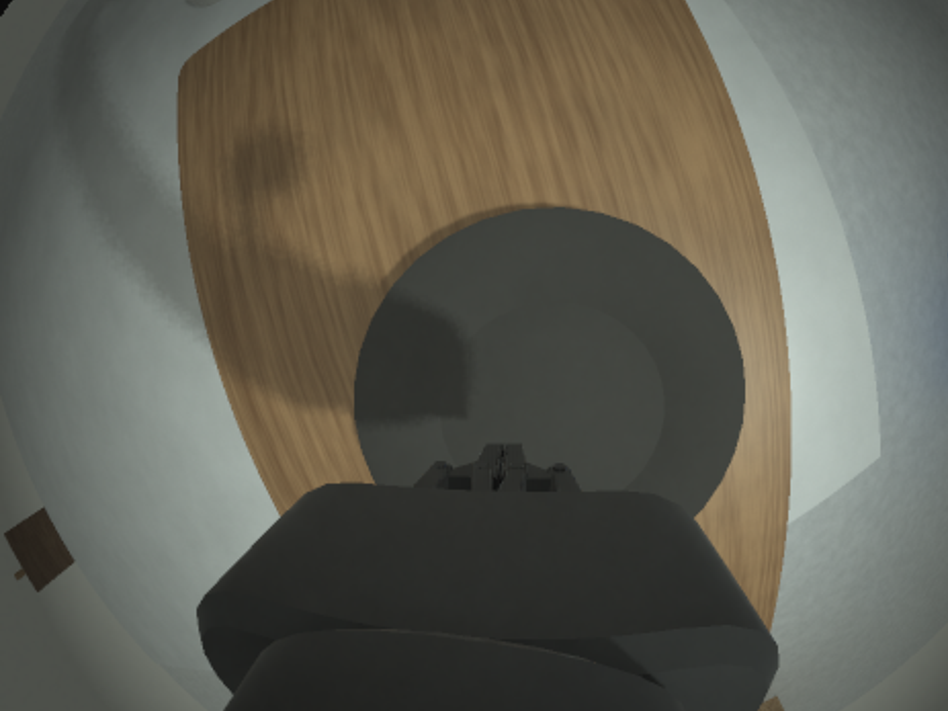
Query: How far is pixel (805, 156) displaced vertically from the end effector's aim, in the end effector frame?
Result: up 6.7 inches
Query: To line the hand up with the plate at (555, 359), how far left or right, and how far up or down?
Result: right 1.0 inches, up 1.4 inches
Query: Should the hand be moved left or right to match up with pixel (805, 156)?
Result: right
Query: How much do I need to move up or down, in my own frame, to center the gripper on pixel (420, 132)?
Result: up 6.4 inches
